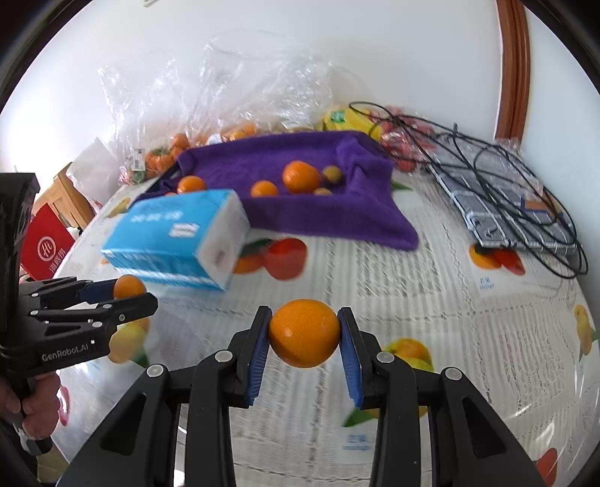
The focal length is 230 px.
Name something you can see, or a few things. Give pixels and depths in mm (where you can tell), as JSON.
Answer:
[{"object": "yellow package", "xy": [341, 118], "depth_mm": 361}, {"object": "round orange fruit", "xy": [303, 333], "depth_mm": 99}, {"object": "red box", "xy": [41, 244]}, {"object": "black wire rack", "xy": [525, 202]}]

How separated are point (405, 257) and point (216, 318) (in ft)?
0.580

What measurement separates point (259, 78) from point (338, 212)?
333 millimetres

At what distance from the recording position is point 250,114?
14.89 inches

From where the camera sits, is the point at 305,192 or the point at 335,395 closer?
the point at 335,395

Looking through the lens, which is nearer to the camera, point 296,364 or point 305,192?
point 296,364

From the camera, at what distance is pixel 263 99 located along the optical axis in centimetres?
36.5

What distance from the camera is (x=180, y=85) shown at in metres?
0.367

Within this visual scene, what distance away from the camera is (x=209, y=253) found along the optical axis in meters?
0.173

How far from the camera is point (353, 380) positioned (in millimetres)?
74

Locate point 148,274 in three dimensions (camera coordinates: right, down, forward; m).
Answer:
(-0.162, 0.022, 0.202)

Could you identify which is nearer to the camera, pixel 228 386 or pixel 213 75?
pixel 228 386

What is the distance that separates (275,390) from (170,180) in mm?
382

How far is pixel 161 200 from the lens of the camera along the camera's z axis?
0.213 m

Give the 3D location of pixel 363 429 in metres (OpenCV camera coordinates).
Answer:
(0.038, 0.110, 0.110)

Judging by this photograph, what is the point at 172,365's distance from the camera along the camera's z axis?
0.501 ft

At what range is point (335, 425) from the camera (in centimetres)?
11.6

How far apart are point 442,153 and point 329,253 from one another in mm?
240
